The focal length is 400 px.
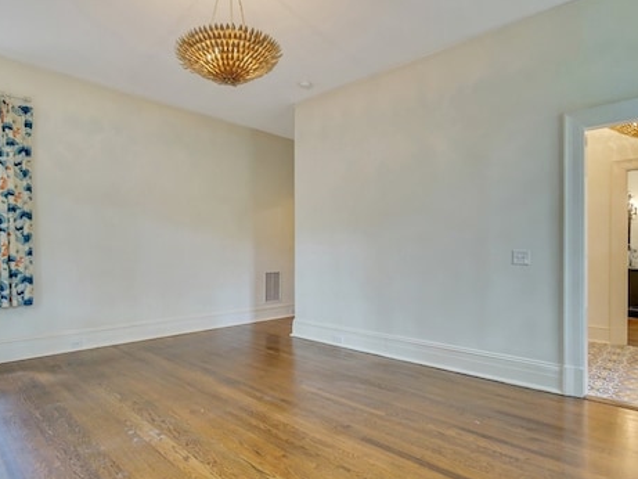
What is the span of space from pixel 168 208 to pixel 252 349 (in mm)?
2419

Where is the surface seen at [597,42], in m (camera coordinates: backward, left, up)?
(-3.57, -2.28, 1.63)

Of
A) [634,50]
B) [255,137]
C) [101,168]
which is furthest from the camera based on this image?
[255,137]

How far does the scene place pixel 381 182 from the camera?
4.87m

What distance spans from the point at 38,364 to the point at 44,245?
136cm

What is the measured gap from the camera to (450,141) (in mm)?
4340

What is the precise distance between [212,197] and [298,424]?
424 centimetres

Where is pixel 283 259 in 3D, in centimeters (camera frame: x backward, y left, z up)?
(-737, 70, -38)

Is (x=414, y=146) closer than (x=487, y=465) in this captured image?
No

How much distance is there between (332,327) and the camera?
526cm

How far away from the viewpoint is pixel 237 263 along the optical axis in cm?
658

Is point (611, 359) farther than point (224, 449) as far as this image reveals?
Yes

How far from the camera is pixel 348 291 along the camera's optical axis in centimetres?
513

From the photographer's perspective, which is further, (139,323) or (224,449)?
(139,323)

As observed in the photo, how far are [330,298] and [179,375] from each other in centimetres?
222

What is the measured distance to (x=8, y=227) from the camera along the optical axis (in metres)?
3.99

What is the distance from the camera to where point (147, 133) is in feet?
17.7

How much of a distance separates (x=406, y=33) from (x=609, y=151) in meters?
3.53

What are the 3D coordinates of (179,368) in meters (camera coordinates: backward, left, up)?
(-4.05, 1.50, -1.38)

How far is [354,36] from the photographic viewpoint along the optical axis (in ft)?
13.1

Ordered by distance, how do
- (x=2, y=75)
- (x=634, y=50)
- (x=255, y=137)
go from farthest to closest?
(x=255, y=137)
(x=2, y=75)
(x=634, y=50)

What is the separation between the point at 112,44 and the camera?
3.88m

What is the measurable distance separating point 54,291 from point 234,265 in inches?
107
